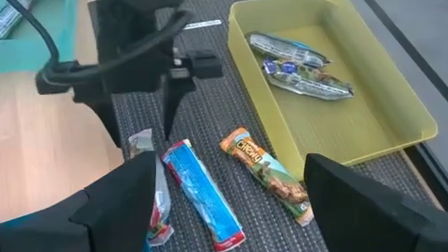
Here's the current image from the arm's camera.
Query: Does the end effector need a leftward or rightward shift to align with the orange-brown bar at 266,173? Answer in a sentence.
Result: With the gripper as reference, the orange-brown bar at 266,173 sits to the right.
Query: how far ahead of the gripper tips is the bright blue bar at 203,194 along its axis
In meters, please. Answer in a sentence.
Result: To be level with the bright blue bar at 203,194, the gripper must still advance 0.190 meters.
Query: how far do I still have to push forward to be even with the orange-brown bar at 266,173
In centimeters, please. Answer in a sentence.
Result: The remaining forward travel before the fingers are even with the orange-brown bar at 266,173 is 21.5 centimeters.
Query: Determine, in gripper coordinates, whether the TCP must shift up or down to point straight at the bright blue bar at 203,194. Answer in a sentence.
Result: To aim directly at the bright blue bar at 203,194, the end effector must shift, in its own frame, down.
